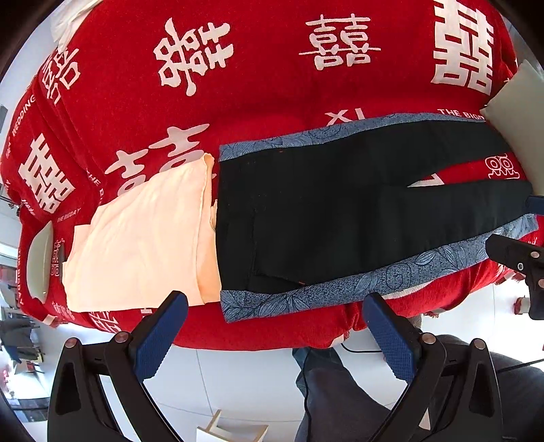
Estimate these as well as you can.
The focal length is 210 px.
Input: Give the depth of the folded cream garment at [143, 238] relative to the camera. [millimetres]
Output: 417 millimeters
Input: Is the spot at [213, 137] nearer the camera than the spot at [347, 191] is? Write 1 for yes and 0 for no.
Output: 0
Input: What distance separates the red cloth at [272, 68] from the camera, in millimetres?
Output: 363 millimeters
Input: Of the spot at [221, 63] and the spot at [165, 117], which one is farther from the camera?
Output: the spot at [165, 117]
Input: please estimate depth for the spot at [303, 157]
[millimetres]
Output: 393 millimeters
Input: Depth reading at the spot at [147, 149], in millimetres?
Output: 496 millimeters
